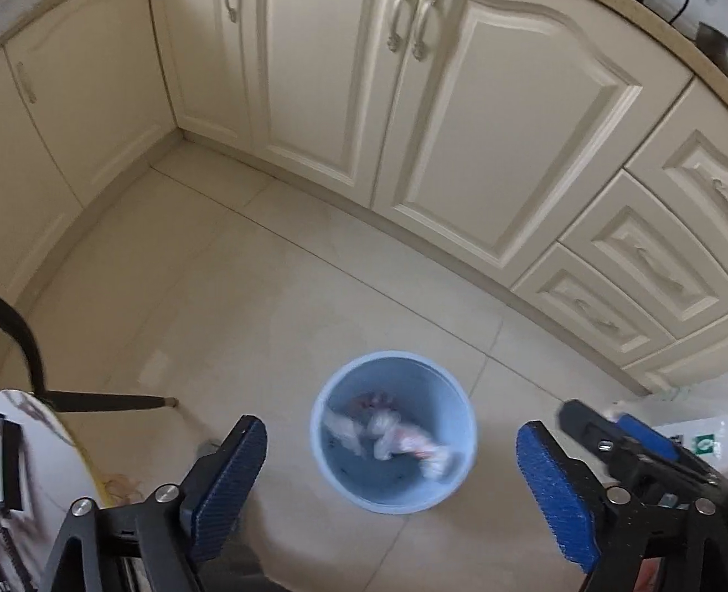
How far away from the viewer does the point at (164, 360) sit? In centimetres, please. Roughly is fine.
The depth is 68 centimetres.
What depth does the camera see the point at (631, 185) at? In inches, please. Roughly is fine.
About 16 inches.
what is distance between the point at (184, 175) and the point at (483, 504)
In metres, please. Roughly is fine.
Around 1.16 metres, point to point.
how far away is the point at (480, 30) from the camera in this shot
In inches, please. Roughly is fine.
It's about 14 inches away.
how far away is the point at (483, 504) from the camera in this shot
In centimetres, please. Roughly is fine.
It's roughly 62 centimetres from the lens.
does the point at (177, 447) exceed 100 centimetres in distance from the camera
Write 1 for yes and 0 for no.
0
